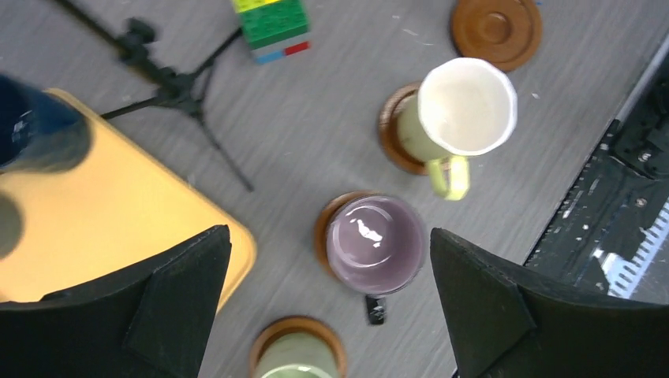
I need the width of the mauve cup at pixel (377, 238).
Answer:
About 8.8 centimeters
What's the distance to the mauve cup at pixel (377, 238) from the camera position?
Answer:
About 38.0 centimeters
What's the depth of the orange-yellow rectangular tray at pixel (114, 210) in this frame?
Answer:
About 37.8 centimeters
